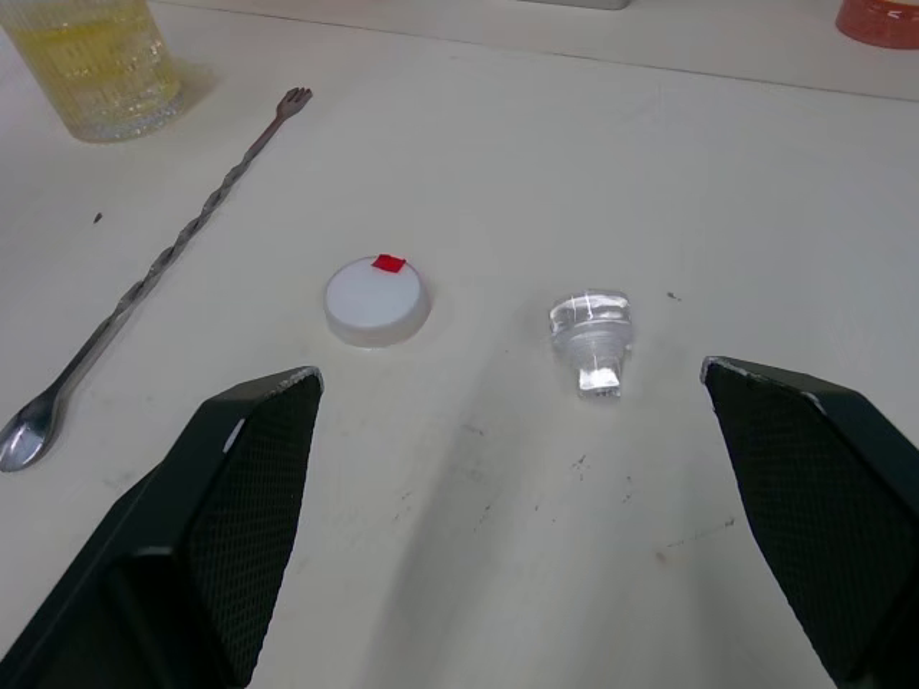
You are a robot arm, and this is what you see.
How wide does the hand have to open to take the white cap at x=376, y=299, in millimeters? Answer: I'd say 37 mm.
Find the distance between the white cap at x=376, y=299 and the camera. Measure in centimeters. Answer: It's roughly 20.9 cm from the lens.
